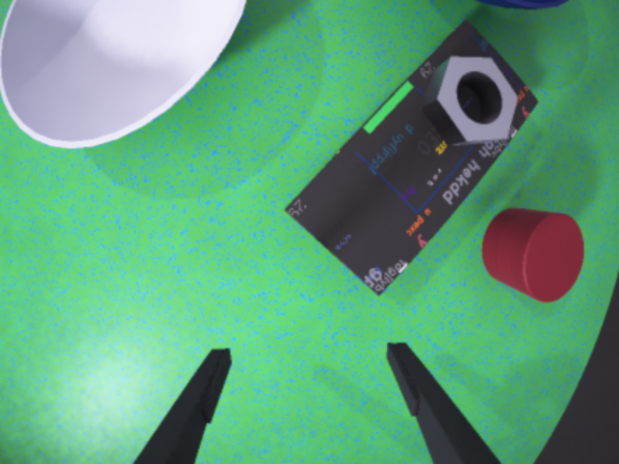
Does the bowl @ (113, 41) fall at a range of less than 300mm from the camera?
yes
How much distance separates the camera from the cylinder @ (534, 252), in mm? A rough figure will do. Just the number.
140
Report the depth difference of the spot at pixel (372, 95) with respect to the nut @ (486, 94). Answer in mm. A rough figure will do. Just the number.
30
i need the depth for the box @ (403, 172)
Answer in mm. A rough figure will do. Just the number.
152
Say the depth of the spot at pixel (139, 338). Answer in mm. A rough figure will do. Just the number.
182
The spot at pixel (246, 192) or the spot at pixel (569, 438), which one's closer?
spot at pixel (246, 192)
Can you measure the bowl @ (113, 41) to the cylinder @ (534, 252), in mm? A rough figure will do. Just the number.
257
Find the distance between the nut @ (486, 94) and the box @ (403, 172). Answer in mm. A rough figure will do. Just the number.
59
